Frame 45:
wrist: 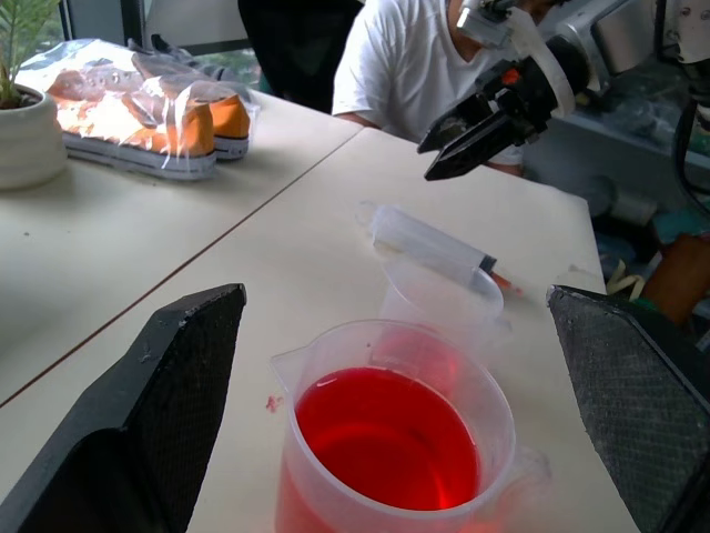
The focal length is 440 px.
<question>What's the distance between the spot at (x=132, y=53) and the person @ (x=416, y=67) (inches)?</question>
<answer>23.8 inches</answer>
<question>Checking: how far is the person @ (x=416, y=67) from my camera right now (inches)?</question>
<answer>35.7 inches</answer>
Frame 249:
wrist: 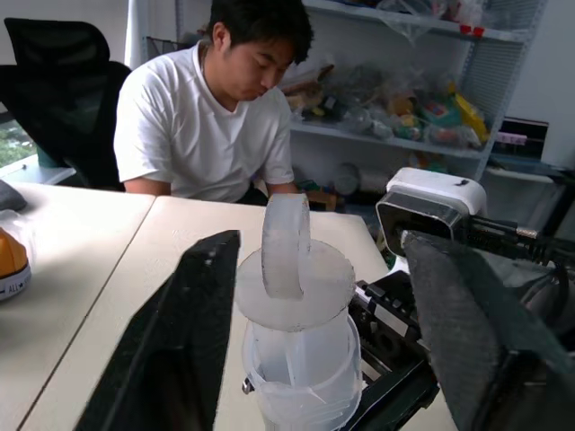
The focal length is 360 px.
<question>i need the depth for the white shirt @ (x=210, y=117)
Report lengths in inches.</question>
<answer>33.5 inches</answer>
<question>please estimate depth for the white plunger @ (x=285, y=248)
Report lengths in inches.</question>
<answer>3.7 inches</answer>
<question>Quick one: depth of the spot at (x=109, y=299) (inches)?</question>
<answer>15.6 inches</answer>
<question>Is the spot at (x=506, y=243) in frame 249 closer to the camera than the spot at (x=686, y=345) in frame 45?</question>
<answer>nope</answer>
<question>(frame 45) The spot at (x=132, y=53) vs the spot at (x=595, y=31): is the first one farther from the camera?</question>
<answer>yep</answer>
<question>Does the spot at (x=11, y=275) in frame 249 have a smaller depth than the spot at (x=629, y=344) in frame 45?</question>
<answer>nope</answer>
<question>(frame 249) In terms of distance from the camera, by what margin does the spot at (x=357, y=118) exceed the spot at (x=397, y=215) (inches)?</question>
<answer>52.5 inches</answer>
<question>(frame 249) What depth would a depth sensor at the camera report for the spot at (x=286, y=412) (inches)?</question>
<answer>4.7 inches</answer>
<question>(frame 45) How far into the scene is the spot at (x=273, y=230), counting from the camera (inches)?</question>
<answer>17.1 inches</answer>
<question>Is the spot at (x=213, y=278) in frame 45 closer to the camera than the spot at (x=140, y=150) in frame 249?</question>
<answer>yep</answer>
